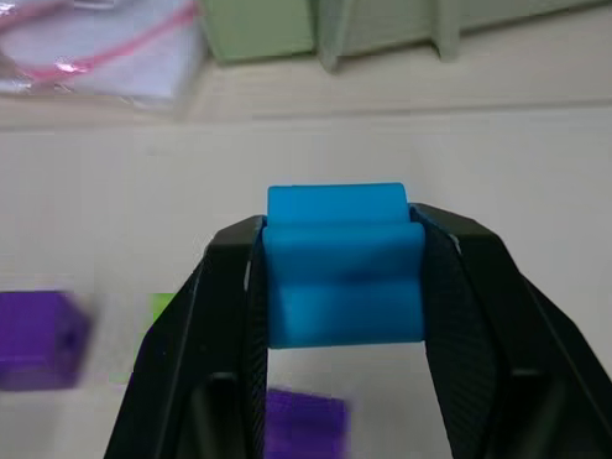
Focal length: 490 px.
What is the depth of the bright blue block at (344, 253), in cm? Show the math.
Actual size ≈ 3.0 cm
Opposite edges: (343, 185), (346, 344)
Apparent size = √((346 - 343)² + (344 - 185)²) = 159 px
Depth = focal length · actual size / apparent size = 490 · 3.0 / 159 = 9.2 cm
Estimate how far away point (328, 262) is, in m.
0.084
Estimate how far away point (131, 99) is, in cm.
29.7
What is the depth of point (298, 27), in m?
0.296
